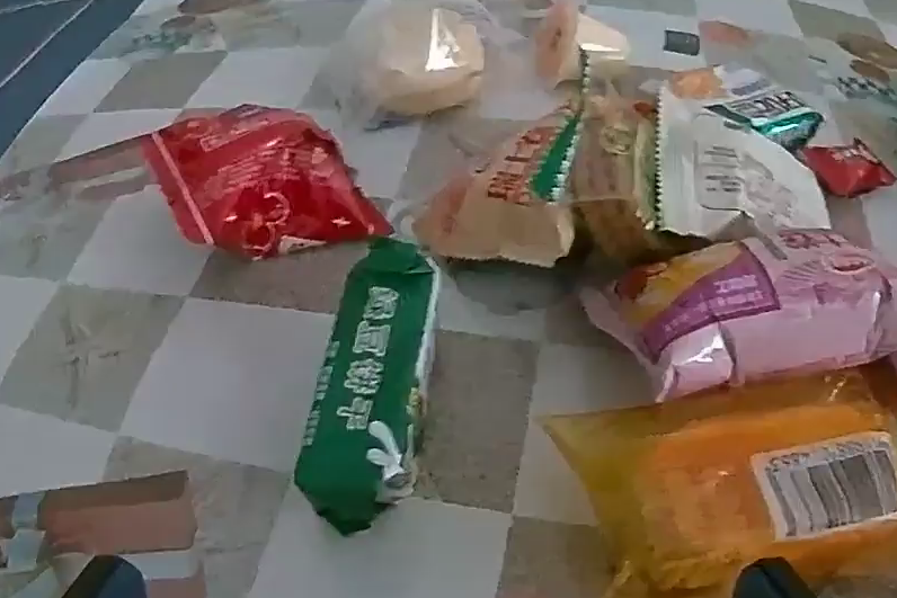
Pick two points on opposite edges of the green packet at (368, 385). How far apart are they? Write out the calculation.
Physical size ≈ 2.7 cm
Opposite edges: (320, 373), (424, 399)
Size in pixels = √((424 − 320)² + (399 − 373)²) = 107 px
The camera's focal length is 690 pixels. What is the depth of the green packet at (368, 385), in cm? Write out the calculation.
Depth = focal length × physical size ÷ size in pixels = 690 × 2.7 ÷ 107 = 17.4 cm
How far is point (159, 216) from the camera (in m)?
0.284
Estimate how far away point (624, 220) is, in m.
0.205
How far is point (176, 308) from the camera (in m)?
0.251
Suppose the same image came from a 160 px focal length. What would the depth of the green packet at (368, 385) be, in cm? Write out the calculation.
Depth = focal length × physical size ÷ size in pixels = 160 × 2.7 ÷ 107 = 4.0 cm
